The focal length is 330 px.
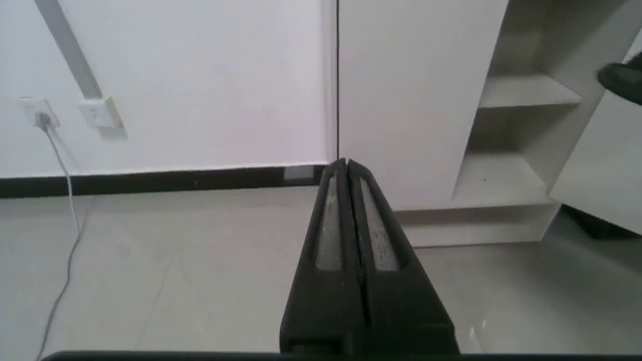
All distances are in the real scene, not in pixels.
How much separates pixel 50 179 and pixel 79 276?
30.0cm

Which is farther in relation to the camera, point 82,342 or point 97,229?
point 97,229

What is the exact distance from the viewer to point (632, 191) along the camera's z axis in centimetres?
53.9

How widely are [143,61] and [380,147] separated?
1.705 ft

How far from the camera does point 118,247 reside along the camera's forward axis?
73.6 cm

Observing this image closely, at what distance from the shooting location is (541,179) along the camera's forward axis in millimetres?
662

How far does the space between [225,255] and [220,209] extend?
138 mm

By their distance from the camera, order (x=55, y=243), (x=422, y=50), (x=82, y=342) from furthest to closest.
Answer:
(x=55, y=243), (x=82, y=342), (x=422, y=50)

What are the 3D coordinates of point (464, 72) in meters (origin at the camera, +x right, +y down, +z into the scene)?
(0.213, -0.165, 0.469)

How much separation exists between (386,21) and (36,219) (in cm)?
93.0

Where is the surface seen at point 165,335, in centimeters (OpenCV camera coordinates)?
(-28.1, 27.4, 59.0)

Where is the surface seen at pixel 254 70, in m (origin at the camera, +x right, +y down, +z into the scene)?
(-0.136, -0.244, 0.686)

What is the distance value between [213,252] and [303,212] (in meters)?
0.226

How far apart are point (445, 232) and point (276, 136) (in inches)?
17.72

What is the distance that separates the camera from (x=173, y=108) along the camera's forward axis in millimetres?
728

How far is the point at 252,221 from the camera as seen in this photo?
0.777 m

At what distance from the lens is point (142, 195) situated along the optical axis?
844mm

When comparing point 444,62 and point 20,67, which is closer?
point 444,62

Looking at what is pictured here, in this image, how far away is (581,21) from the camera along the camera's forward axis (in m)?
0.547

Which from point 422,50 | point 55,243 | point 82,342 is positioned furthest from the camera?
point 55,243

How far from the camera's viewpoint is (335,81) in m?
0.464

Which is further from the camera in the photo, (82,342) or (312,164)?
(312,164)

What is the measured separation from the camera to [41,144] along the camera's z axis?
2.509 feet
